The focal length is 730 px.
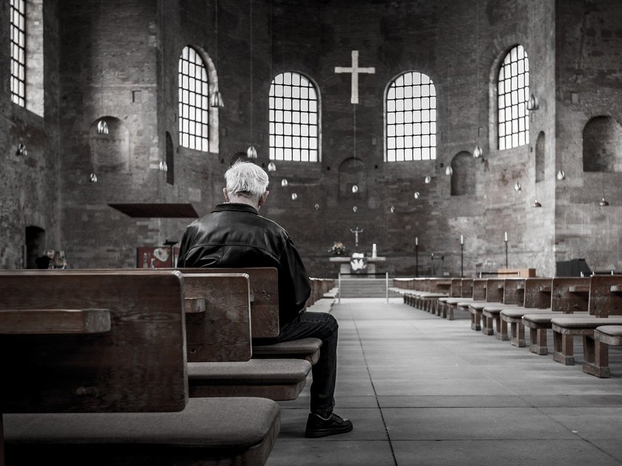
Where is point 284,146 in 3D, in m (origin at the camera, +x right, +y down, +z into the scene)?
(-0.95, -3.10, 26.48)

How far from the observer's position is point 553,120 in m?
19.3

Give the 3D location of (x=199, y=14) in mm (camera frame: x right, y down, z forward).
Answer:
(-3505, -6911, 23597)

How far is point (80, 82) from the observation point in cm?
1971

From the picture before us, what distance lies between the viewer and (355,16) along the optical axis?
2687 cm

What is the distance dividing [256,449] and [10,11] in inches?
707

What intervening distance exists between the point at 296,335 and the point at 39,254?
650 inches

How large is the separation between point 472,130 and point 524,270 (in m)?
6.72

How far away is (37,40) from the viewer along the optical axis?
18431 mm

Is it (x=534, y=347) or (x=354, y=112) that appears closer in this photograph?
(x=534, y=347)

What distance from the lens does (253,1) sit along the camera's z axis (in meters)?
25.8

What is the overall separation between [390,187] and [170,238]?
886cm

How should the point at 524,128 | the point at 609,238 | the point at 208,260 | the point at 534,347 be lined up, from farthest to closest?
the point at 524,128, the point at 609,238, the point at 534,347, the point at 208,260

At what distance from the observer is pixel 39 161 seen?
1822 centimetres

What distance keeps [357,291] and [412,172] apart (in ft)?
19.5

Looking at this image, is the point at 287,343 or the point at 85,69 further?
the point at 85,69

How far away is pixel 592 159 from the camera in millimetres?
19412

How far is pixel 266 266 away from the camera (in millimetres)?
2982

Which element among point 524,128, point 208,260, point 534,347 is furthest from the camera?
point 524,128

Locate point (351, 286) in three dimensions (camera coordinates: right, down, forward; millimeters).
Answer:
(1240, 1625, 22305)

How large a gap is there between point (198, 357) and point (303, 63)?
25.3 meters

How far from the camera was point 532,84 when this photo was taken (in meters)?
21.5
